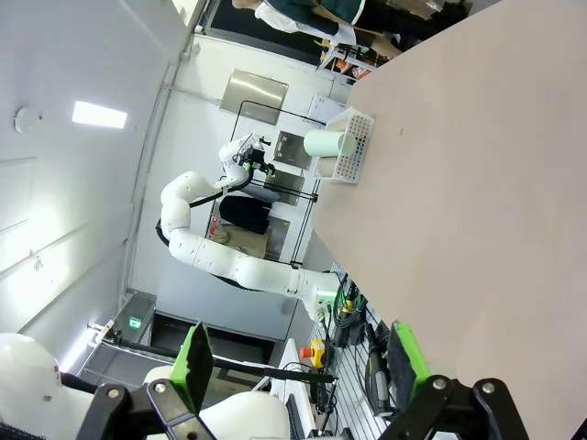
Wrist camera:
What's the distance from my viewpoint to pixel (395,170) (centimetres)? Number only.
67.5
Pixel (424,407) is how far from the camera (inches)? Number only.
3.3
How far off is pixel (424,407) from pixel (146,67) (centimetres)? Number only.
401.6
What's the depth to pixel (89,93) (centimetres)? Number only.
231.7
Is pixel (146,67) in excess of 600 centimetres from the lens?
nope
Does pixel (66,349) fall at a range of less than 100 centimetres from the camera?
nope
